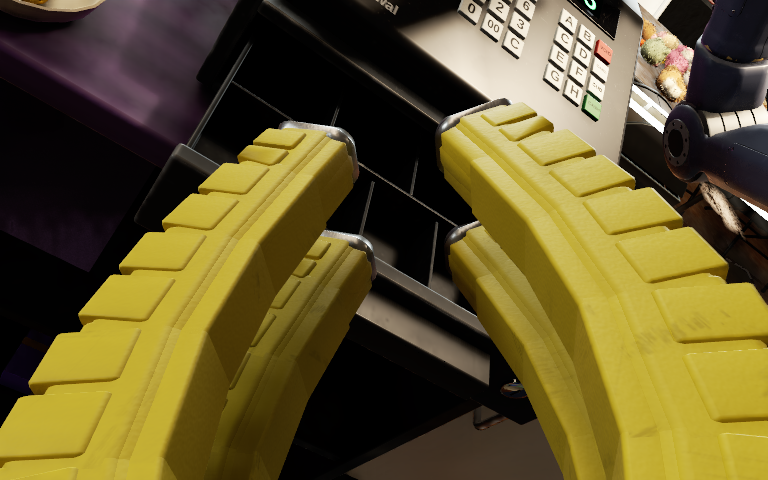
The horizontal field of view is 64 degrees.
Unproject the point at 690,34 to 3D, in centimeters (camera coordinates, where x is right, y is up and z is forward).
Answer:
(173.4, 116.3, 348.5)

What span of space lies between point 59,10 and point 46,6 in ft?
0.119

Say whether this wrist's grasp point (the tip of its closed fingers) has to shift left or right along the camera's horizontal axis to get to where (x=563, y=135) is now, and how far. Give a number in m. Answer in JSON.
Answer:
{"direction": "right", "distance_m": 0.030}

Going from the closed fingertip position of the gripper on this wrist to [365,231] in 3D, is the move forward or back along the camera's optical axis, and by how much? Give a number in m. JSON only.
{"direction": "forward", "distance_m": 0.343}

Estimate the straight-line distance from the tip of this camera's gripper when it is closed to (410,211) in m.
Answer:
0.340

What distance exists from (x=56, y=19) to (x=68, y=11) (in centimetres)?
1.3

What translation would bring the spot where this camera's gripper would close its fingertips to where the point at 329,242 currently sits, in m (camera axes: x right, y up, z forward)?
(-0.018, -0.009, 0.004)

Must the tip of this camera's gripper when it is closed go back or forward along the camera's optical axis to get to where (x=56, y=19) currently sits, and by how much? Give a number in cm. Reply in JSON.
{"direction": "forward", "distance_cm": 28.2}

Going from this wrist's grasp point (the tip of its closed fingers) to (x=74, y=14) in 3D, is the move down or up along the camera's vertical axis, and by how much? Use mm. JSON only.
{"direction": "up", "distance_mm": 150}

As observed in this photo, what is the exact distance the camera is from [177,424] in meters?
0.078

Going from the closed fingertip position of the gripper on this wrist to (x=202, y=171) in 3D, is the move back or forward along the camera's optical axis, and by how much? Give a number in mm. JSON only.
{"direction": "forward", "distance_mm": 195}

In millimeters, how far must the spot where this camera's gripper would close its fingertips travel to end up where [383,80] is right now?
347

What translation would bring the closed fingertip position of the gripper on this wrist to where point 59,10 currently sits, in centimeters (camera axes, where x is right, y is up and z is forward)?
(-22.5, 14.8, 27.2)

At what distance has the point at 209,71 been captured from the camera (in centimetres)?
48.4

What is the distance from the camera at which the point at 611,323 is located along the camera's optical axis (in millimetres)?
81

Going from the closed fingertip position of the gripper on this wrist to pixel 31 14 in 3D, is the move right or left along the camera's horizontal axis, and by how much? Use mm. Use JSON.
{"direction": "left", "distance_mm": 243}

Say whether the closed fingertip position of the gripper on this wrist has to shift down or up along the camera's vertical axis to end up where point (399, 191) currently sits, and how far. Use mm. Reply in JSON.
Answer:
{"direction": "up", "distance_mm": 29}

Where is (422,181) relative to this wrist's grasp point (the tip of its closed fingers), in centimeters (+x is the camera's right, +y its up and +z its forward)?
(3.1, 4.6, 42.5)

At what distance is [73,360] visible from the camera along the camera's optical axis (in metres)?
0.086

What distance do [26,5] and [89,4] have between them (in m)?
0.060
